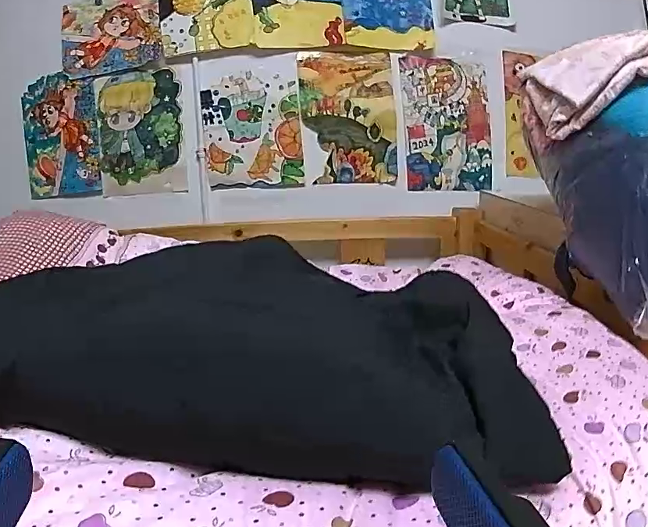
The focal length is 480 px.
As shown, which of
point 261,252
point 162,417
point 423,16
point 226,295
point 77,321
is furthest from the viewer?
point 423,16

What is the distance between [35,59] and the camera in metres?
1.168

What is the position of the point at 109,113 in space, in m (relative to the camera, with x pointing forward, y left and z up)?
(1.225, 0.588, 0.439)

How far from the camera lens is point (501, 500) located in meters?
0.084

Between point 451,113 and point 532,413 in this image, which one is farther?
point 451,113

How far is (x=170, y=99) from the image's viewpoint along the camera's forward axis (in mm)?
1229

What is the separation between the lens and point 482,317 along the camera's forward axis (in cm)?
37.9

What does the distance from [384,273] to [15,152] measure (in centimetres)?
117.4

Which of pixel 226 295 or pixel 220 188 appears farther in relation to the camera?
pixel 220 188

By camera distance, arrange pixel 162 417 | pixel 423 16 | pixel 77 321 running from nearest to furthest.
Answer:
pixel 162 417 → pixel 77 321 → pixel 423 16

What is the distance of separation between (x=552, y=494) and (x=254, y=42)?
123.4 centimetres

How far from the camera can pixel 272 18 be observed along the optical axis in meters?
1.189

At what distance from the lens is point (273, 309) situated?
340 millimetres

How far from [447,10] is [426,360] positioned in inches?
47.30

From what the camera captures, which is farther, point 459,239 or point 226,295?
point 459,239

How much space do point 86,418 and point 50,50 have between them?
132.5cm

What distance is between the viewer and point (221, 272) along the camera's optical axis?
1.315 ft

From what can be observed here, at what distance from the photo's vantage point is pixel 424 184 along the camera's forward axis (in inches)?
52.02

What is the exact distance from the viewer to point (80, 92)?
120.4 cm

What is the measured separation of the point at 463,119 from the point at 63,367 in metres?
1.249

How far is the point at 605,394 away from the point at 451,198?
1012 millimetres

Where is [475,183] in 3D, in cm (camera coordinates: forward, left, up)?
(132.6, -43.8, 23.1)

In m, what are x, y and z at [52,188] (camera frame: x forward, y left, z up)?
(1.267, 0.798, 0.240)
